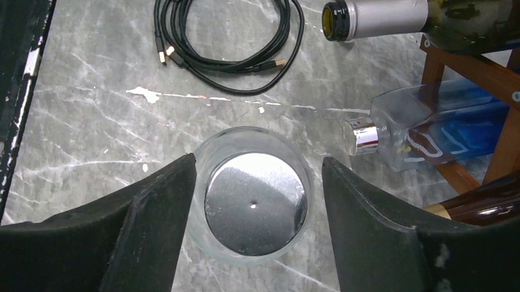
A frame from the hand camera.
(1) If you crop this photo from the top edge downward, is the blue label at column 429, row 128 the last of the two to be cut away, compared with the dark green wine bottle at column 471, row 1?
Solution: yes
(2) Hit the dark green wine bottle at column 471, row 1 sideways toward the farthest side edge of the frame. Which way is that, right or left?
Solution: left
